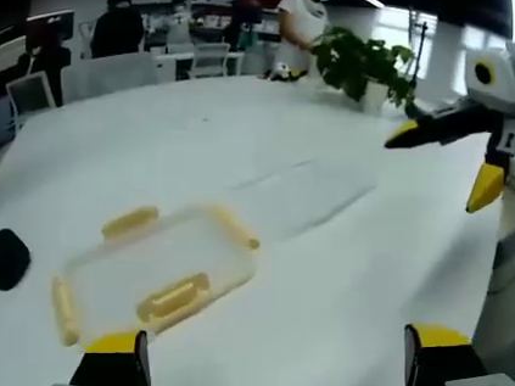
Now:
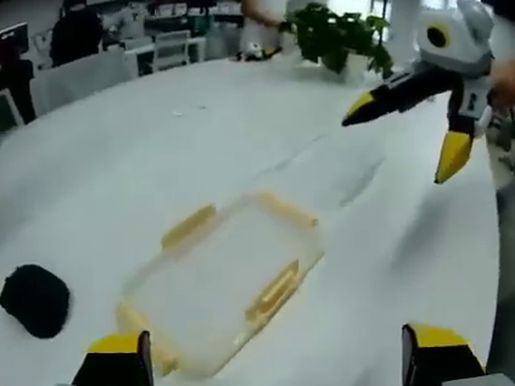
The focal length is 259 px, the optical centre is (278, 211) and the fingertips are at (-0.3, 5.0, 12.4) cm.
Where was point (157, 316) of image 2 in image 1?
[86, 296]
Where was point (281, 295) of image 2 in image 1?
[186, 304]
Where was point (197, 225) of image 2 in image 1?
[138, 224]
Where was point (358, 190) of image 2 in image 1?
[325, 219]
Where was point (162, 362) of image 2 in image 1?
[67, 331]
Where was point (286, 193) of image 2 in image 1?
[240, 211]
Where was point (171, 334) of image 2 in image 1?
[88, 313]
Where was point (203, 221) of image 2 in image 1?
[144, 221]
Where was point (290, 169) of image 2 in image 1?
[253, 190]
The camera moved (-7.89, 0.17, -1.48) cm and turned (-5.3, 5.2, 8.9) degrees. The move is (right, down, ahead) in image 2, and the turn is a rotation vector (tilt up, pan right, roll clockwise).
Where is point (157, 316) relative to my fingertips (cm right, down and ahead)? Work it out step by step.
In image 1: (86, 296)
Lens distortion: too large to triangulate
Depth ≈ 17.9 cm
Right of the camera ≈ -9.6 cm
Down from the camera ≈ 8.4 cm
Offset = (right, down, depth) - fingertips = (-9.6, 8.4, 17.9) - (-0.3, 5.0, 12.4) = (-9.3, 3.4, 5.5) cm
Between the fingers? no
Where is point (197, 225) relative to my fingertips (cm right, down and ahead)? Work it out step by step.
In image 1: (138, 224)
Lens distortion: too large to triangulate
Depth ≈ 22.8 cm
Right of the camera ≈ -7.3 cm
Down from the camera ≈ 1.3 cm
Offset = (right, down, depth) - fingertips = (-7.3, 1.3, 22.8) - (-0.3, 5.0, 12.4) = (-7.0, -3.7, 10.4) cm
Between the fingers? no
